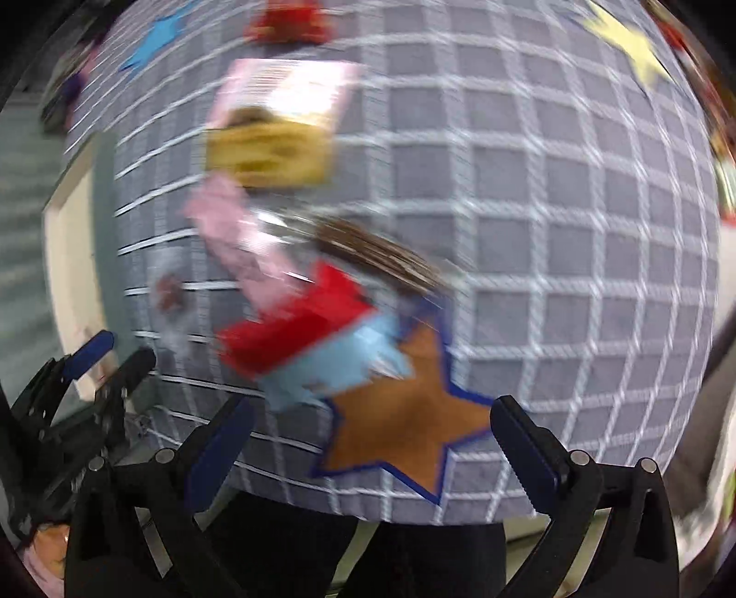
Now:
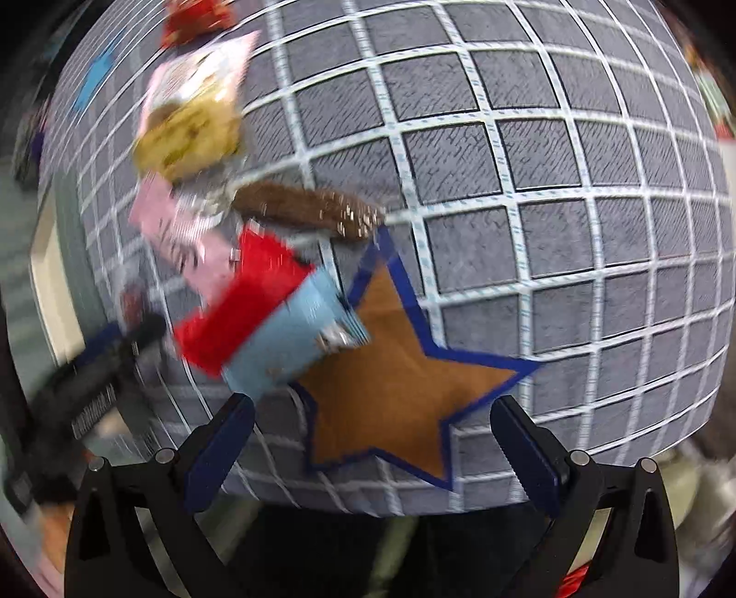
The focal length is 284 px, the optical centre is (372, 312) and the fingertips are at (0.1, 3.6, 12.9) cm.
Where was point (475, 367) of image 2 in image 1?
[482, 407]
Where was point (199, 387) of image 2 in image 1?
[222, 385]
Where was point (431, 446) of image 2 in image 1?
[431, 465]
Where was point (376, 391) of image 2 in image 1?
[397, 415]
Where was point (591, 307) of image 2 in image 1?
[578, 374]
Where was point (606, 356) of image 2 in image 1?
[582, 415]
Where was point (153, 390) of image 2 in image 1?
[169, 379]
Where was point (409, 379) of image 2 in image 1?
[428, 409]
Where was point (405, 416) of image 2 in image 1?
[416, 438]
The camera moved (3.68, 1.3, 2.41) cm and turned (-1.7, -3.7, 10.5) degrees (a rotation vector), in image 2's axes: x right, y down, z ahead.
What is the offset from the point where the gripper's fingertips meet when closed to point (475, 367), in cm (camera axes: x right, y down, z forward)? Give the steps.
Match in image 1: (482, 407)
Lens distortion: too large to triangulate
Depth by eye ≈ 13.2 cm
Right of the camera ≈ 5.1 cm
Down from the camera ≈ 2.7 cm
From the fingertips = (right, down, depth) − fingertips = (5.1, 2.7, 13.2) − (0.1, 3.6, 12.9) = (5.0, -0.9, 0.3) cm
Would the fingertips close on that exact spot? maybe
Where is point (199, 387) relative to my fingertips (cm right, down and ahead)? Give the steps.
Match in image 1: (222, 385)
Lens distortion: too large to triangulate
Depth by eye ≈ 18.4 cm
Right of the camera ≈ -13.4 cm
Down from the camera ≈ 5.8 cm
From the fingertips = (right, down, depth) − fingertips = (-13.4, 5.8, 18.4) − (0.1, 3.6, 12.9) = (-13.5, 2.2, 5.5) cm
Would the fingertips close on that exact spot? no
